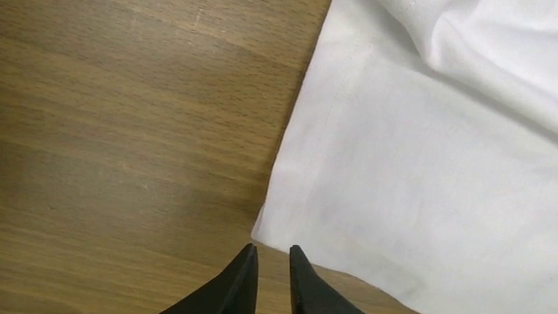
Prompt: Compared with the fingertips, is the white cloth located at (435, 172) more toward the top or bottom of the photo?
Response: top

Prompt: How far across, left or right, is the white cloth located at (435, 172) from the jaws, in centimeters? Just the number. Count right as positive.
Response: 8.1

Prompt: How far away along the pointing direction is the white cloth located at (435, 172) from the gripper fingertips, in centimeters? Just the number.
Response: 5.5

